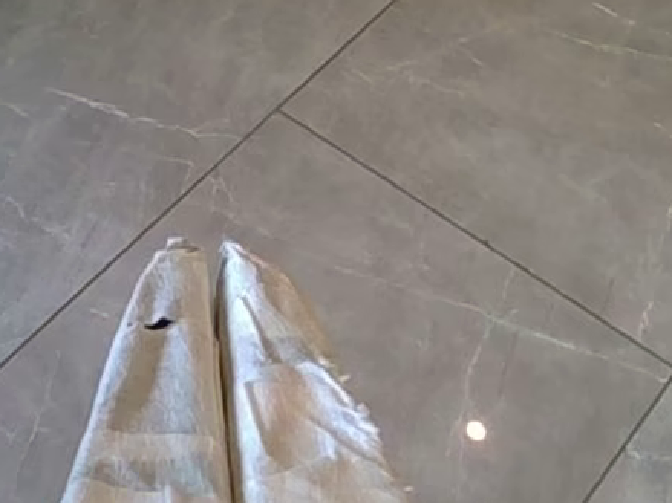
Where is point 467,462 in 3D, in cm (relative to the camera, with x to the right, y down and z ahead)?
(9.7, 16.5, 79.9)

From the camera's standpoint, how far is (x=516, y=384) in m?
0.846

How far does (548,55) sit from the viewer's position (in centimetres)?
106.4

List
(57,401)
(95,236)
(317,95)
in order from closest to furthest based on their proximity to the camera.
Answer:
(57,401) → (95,236) → (317,95)

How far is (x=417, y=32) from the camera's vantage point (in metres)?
1.055

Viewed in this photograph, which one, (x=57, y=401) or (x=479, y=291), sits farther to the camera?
(x=479, y=291)

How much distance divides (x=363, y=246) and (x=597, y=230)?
8.27 inches

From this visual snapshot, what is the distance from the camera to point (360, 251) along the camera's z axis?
893mm

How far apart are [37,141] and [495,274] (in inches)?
16.81

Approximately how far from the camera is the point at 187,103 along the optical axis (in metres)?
0.956

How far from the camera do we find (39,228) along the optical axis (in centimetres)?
84.8

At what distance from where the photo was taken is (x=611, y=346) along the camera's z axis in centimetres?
88.3

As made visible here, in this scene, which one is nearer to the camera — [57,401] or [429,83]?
[57,401]

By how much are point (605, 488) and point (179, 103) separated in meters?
0.501

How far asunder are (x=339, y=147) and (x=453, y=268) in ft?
0.519

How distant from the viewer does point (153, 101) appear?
3.117ft

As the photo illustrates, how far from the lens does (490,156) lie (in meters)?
0.978

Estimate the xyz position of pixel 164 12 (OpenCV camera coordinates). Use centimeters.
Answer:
(-17.8, -24.3, 101.7)

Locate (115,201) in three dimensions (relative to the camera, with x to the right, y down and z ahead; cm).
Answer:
(-19.9, -4.6, 87.8)

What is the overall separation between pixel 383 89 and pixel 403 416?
34.7cm

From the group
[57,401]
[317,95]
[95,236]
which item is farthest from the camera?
[317,95]

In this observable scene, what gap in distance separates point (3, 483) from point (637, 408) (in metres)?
0.506

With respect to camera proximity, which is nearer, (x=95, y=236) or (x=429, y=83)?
(x=95, y=236)
